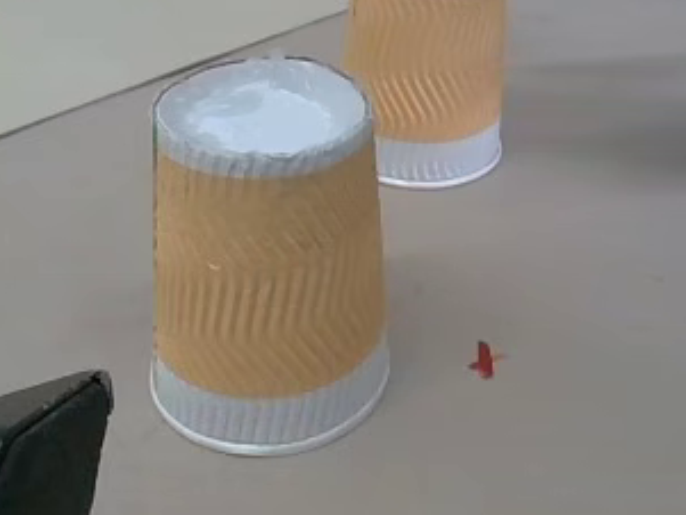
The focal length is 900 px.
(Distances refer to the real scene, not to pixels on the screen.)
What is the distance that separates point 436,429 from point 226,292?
0.242 ft

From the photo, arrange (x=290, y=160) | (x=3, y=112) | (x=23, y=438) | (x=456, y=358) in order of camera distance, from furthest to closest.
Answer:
(x=3, y=112) → (x=456, y=358) → (x=290, y=160) → (x=23, y=438)

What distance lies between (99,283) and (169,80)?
0.152 metres

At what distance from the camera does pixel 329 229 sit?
0.731ft

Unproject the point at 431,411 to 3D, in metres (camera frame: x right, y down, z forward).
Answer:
(0.025, 0.044, 0.254)

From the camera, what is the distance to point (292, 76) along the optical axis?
0.761 ft

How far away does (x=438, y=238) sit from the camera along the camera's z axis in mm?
323

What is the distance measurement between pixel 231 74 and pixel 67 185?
0.139 metres

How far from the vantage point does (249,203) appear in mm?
208

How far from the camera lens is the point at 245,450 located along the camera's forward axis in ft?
0.785

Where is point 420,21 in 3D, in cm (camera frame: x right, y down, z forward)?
(2.7, -8.2, 32.4)

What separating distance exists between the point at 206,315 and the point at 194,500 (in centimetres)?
4.8

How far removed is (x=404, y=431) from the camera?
248mm

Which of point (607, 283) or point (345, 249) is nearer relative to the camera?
point (345, 249)

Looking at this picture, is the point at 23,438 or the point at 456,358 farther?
the point at 456,358

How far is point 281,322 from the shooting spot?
0.732ft

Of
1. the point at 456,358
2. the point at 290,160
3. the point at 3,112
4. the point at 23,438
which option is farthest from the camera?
the point at 3,112

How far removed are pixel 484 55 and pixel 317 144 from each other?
0.146 meters

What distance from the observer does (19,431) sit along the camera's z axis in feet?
0.249

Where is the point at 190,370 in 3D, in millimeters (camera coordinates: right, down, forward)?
(-39, 29, 234)

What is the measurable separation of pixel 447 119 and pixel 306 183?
14.1 cm

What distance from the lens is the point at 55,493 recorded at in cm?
8.1

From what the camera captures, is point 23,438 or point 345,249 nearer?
point 23,438
